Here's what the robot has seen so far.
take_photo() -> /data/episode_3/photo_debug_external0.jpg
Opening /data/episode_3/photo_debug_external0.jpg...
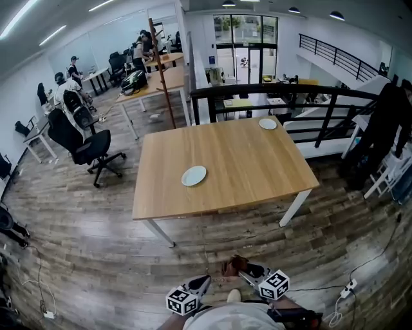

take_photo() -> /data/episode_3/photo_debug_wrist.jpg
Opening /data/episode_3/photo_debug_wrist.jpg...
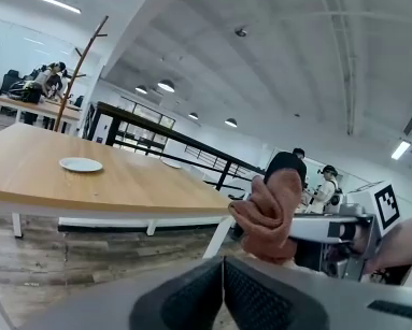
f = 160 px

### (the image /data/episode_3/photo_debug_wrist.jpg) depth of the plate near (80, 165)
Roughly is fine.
0.5 meters

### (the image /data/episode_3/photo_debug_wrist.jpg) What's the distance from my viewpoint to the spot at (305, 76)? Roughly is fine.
3.1 meters

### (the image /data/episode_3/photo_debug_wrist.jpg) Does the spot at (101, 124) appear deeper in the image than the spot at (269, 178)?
yes

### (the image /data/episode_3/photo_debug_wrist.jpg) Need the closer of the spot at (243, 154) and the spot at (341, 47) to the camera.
the spot at (341, 47)

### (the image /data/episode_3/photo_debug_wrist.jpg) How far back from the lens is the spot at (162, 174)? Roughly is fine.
0.9 meters

